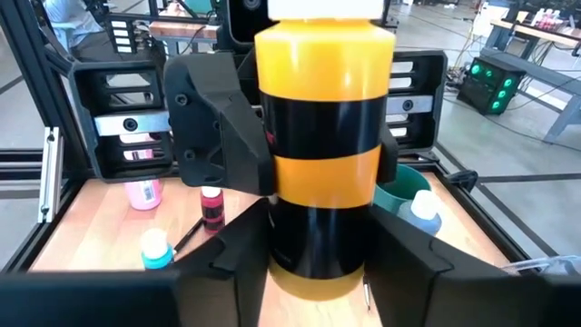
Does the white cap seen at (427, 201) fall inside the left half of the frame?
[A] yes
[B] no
B
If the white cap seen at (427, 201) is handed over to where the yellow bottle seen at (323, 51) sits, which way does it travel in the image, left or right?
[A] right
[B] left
B
